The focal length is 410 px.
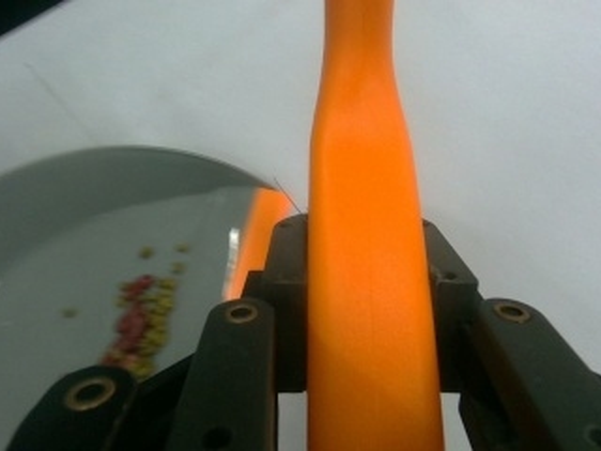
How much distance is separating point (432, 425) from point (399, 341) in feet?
0.05

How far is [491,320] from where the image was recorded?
0.227 feet

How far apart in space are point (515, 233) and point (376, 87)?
118 millimetres

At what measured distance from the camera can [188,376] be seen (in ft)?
0.19

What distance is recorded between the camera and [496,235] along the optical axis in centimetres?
17.7

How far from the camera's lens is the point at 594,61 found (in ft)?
0.72

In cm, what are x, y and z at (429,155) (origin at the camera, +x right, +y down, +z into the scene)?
(6.5, -3.6, 20.4)

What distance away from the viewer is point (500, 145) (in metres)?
0.20

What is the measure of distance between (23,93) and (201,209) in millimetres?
171

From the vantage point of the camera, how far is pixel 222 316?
7.2 centimetres

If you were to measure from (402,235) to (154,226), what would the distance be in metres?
0.16

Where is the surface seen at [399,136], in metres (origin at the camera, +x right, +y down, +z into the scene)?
(0.022, -0.020, 0.090)

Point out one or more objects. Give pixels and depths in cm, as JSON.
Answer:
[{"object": "handle", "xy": [367, 282], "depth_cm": 7.6}]

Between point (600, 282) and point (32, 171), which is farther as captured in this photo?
point (32, 171)

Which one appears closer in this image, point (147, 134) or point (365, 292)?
point (365, 292)

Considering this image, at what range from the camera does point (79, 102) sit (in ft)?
0.87

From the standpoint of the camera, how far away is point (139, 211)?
0.708 ft

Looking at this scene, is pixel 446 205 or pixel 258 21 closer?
pixel 446 205
